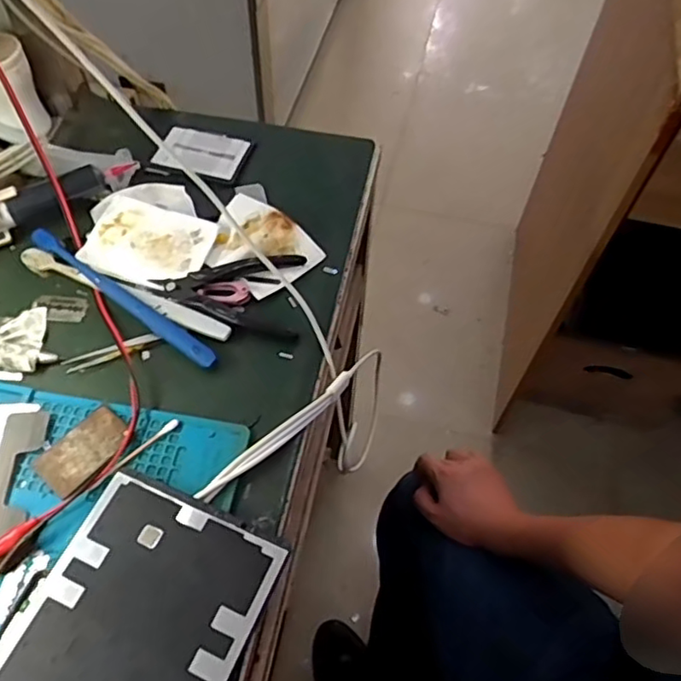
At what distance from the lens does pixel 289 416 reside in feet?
1.428

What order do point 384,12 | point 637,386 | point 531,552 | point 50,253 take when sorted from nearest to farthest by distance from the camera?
point 50,253 → point 531,552 → point 637,386 → point 384,12

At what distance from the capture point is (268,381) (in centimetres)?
45.3

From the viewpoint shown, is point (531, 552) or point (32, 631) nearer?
point (32, 631)

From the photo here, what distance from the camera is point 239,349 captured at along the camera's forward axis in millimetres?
465

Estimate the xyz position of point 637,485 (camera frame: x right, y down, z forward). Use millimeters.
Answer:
(649, 316, 1334)

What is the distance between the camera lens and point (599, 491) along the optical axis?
54.42 inches

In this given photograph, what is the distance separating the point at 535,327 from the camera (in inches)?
47.42

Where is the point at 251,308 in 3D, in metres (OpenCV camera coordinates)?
(-0.070, -0.025, 0.481)

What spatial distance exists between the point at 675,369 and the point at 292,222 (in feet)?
2.767

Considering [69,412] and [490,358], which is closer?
[69,412]

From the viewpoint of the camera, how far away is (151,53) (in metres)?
1.265

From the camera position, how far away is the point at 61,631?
0.346 metres

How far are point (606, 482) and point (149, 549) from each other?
1.236 metres

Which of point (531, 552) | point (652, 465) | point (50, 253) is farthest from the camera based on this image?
point (652, 465)

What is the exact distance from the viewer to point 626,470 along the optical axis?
1324mm

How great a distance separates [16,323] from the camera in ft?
1.534

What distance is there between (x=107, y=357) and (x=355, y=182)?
10.71 inches

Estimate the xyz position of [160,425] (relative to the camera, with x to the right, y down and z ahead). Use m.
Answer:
(-0.126, 0.059, 0.428)

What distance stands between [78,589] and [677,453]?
4.000ft

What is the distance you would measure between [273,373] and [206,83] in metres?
1.050

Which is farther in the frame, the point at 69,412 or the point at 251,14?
the point at 251,14

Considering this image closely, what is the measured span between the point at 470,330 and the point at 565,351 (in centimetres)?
28.8
